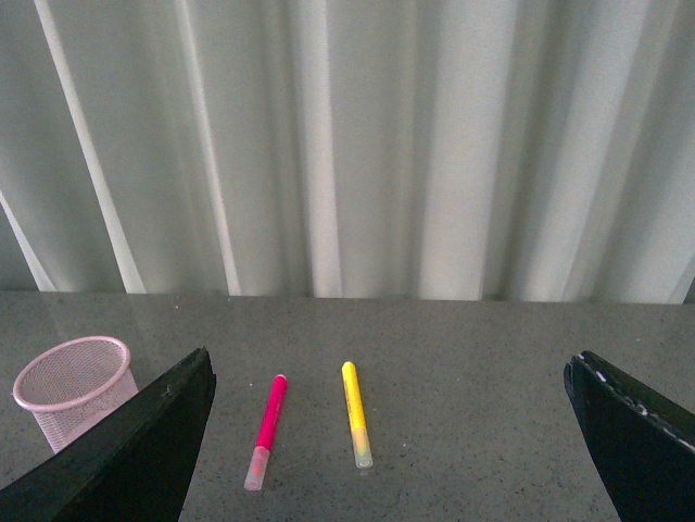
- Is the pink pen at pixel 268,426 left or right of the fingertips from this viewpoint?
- left
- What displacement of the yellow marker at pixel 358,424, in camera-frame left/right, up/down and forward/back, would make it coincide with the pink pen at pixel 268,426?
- 9.0 cm left / 0.2 cm down / 0.0 cm back
